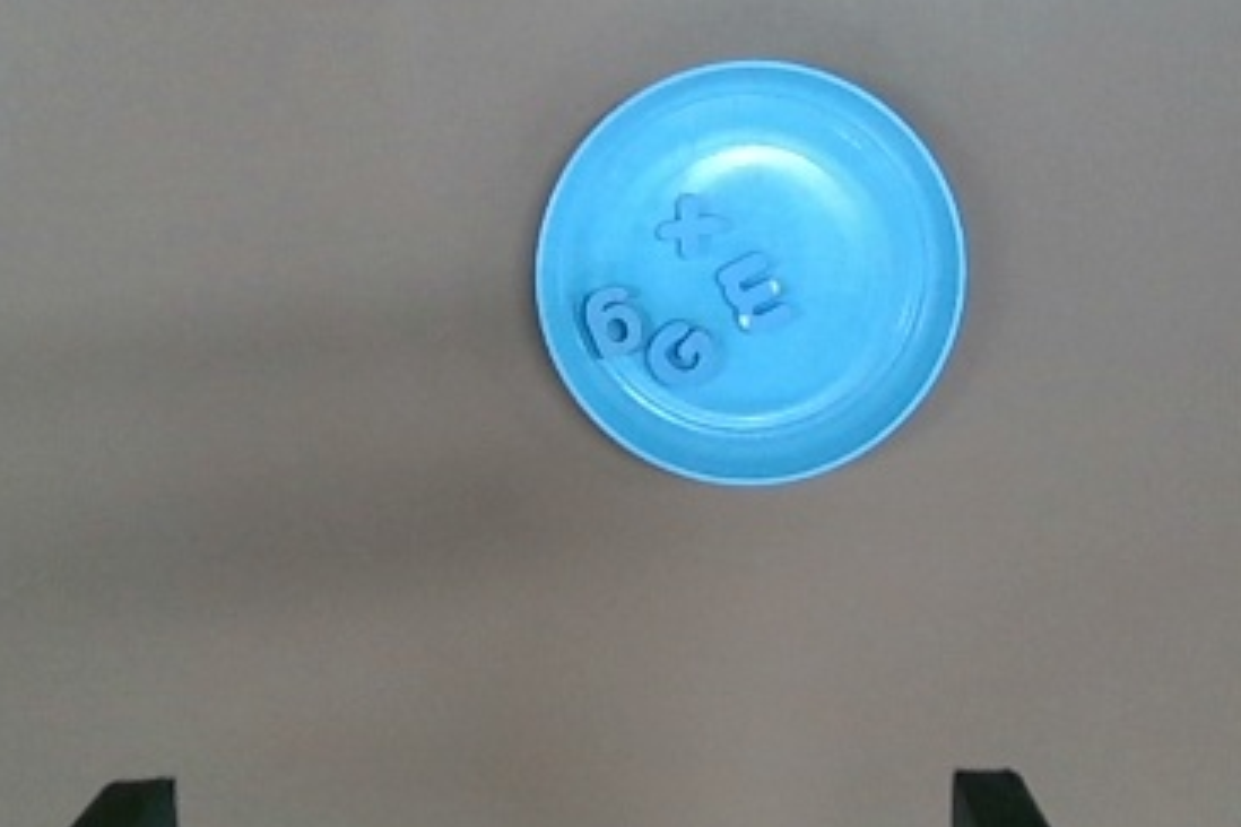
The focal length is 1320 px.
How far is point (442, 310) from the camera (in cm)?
63.2
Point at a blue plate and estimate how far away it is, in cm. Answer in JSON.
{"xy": [754, 255], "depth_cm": 61.9}
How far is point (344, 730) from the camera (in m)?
0.68
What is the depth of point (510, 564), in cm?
65.7
